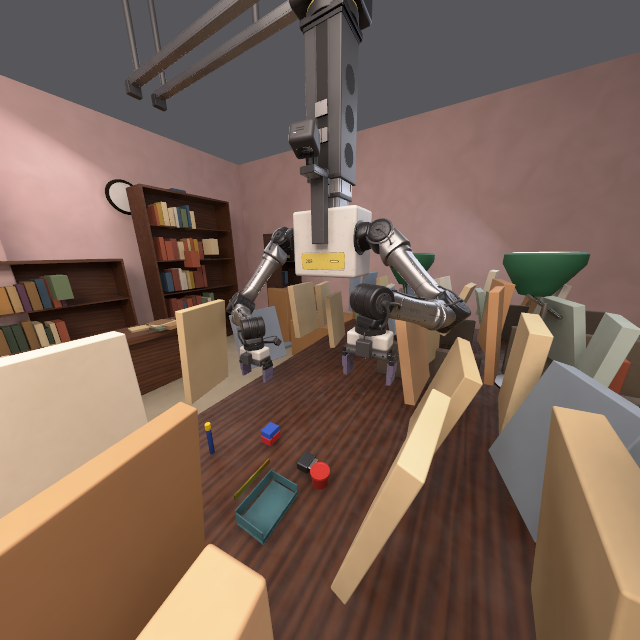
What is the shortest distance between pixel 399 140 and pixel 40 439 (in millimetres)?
4207

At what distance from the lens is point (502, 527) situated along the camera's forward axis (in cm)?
63.9

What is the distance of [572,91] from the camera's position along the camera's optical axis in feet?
7.825

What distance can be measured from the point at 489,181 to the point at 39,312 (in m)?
5.420

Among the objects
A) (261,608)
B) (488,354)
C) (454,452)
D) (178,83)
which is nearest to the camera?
(261,608)

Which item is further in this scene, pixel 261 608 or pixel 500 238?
pixel 500 238

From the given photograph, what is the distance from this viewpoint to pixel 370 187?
3.574m

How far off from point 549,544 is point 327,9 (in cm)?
140.9

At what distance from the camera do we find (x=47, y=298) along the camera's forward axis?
96.02 inches

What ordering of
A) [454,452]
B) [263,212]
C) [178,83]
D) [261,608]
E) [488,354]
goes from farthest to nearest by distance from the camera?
1. [263,212]
2. [178,83]
3. [488,354]
4. [454,452]
5. [261,608]

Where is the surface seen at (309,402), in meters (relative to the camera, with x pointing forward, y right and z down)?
(1.185, -0.053, 0.416)

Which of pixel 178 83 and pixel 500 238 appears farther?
pixel 500 238

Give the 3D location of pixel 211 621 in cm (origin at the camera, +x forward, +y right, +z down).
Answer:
(10.0, -4.6, 12.8)

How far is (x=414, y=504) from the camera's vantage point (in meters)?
0.701

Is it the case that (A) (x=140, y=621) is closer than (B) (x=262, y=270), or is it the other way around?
(A) (x=140, y=621)

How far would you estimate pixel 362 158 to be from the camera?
353.1cm

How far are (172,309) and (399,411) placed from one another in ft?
11.706

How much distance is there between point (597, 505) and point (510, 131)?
3898mm

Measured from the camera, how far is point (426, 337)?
3.712 ft

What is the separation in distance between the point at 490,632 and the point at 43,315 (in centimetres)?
409.9

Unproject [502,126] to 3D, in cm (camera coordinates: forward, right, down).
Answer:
(269.9, 209.7, -222.4)

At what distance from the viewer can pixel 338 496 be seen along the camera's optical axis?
2.384 ft

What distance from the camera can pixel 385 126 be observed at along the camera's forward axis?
3281mm
